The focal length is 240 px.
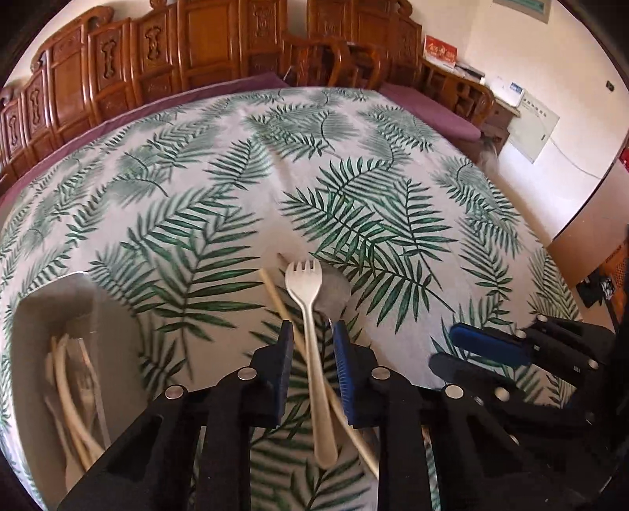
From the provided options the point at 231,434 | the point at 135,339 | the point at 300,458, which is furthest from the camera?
the point at 135,339

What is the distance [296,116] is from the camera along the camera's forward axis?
33.7cm

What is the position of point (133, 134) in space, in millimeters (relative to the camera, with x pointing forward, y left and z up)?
(295, 327, 240)

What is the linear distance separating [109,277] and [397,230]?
272 millimetres

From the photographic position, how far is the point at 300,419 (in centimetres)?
12.7

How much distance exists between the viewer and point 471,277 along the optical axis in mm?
201

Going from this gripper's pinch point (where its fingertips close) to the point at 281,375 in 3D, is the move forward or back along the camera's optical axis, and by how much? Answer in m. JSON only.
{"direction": "back", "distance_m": 0.050}

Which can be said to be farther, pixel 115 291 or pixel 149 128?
pixel 149 128

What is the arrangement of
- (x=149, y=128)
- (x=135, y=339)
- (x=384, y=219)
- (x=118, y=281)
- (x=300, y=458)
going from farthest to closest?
1. (x=149, y=128)
2. (x=384, y=219)
3. (x=118, y=281)
4. (x=135, y=339)
5. (x=300, y=458)

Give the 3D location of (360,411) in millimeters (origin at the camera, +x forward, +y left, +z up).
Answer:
(66, -15, -46)

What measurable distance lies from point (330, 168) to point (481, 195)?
233mm

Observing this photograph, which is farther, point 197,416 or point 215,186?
point 215,186

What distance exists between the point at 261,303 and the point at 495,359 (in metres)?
0.164

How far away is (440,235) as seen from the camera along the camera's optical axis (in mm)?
225

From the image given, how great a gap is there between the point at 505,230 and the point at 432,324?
0.213 m

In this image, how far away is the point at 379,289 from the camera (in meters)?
0.183

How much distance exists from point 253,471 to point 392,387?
0.110 metres

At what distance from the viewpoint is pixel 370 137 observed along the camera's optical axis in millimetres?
322

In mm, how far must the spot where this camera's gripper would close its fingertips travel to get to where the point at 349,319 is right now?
45

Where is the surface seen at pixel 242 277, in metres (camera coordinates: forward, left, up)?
(0.176, 0.054, -0.007)

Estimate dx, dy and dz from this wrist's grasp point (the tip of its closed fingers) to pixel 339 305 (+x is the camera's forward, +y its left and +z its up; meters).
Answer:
(0.031, -0.017, 0.009)

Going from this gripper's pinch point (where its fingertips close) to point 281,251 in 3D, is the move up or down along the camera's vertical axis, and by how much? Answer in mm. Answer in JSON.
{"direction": "up", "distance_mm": 48}

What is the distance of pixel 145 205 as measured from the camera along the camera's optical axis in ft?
0.675

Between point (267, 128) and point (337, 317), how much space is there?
0.290 m

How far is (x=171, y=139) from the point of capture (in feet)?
0.921

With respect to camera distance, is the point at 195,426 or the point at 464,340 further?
the point at 464,340

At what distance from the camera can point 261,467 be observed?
0.350 feet
